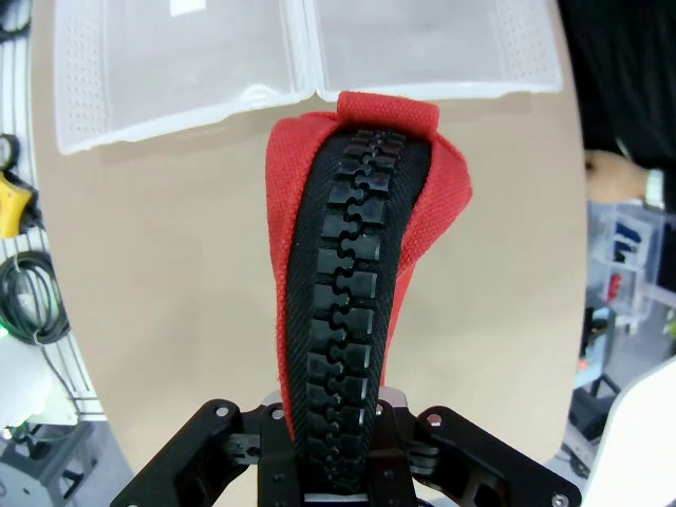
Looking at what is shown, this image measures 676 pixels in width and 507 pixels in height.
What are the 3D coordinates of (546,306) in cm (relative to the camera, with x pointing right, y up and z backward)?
(24.1, -5.3, -39.7)

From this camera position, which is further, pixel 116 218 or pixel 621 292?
pixel 621 292

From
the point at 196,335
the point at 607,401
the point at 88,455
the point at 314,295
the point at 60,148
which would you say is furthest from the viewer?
the point at 88,455

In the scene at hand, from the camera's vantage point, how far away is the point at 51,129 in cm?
30.2

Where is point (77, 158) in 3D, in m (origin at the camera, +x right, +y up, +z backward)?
(-0.262, 0.103, -0.314)

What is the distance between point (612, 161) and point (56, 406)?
937 millimetres

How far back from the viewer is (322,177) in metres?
0.079

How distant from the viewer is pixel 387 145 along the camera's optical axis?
8.3 cm

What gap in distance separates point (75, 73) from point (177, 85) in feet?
0.330

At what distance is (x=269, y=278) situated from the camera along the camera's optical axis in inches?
14.19

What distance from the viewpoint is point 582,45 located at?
36.1 cm

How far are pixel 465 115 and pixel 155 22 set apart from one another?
0.317 meters

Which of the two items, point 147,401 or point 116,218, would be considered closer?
point 116,218

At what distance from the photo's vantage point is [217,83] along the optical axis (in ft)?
1.025

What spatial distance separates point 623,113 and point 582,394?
1.223 metres

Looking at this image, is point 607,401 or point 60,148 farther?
point 607,401

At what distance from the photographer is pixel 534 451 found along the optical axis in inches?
17.82

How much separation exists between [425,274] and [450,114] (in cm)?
15.9

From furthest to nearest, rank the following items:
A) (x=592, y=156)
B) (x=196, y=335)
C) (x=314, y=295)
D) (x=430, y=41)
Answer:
1. (x=592, y=156)
2. (x=196, y=335)
3. (x=430, y=41)
4. (x=314, y=295)

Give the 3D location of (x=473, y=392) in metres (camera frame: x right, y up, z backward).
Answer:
(0.159, -0.154, -0.413)

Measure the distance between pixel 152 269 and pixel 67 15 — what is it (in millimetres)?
264

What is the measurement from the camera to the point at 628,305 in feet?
4.636

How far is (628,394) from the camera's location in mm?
456
